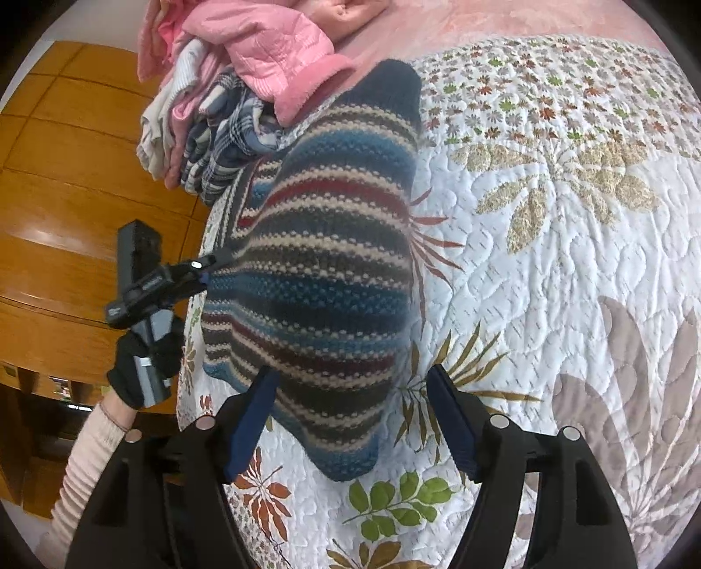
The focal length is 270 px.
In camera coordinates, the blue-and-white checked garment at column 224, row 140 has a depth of thirty-nine centimetres.
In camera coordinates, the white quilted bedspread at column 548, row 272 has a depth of twelve centimetres.
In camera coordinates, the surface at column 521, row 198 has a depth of fourteen centimetres.
